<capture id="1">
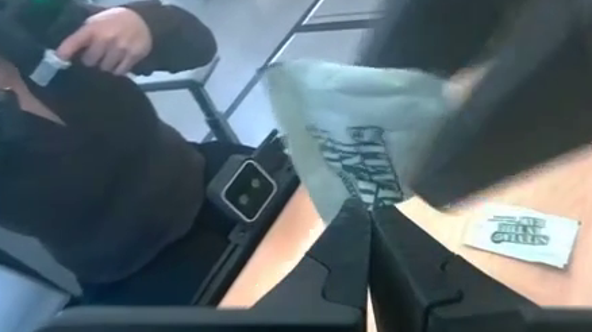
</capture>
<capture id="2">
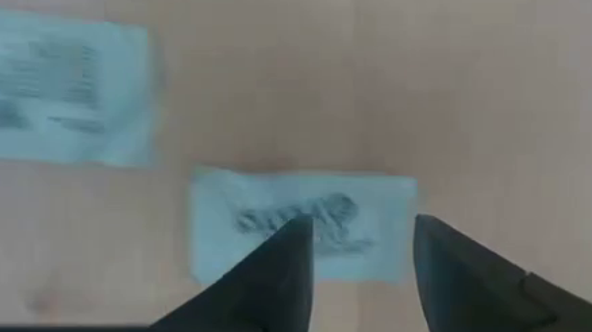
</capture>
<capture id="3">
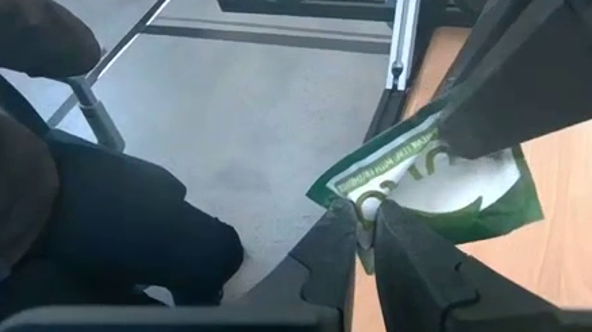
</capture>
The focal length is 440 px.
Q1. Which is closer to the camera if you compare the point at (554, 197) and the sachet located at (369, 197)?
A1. the sachet located at (369, 197)

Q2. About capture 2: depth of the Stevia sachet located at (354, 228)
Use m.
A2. 0.130 metres

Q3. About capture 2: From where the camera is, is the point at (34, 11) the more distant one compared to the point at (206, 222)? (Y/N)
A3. N

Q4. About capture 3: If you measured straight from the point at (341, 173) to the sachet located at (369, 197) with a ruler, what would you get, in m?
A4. 0.009 metres

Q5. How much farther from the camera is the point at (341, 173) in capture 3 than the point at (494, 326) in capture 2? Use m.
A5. 0.043 metres

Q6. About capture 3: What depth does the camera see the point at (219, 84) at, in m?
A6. 2.012 metres

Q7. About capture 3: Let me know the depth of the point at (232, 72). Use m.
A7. 2.046 metres

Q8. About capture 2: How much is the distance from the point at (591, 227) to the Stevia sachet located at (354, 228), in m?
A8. 0.079 metres

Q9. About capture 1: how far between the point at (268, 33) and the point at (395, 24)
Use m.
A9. 3.016 metres

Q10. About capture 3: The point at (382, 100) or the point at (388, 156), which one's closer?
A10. the point at (388, 156)

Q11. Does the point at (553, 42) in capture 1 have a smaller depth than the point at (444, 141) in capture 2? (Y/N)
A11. Y

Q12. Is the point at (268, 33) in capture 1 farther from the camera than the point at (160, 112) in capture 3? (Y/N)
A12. Y

